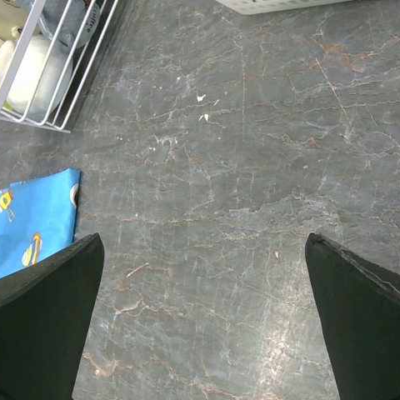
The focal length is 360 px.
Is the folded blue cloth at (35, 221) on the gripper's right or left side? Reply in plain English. Should be left.
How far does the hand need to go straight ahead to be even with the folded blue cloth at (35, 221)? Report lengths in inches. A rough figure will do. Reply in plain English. Looks like 8 inches.
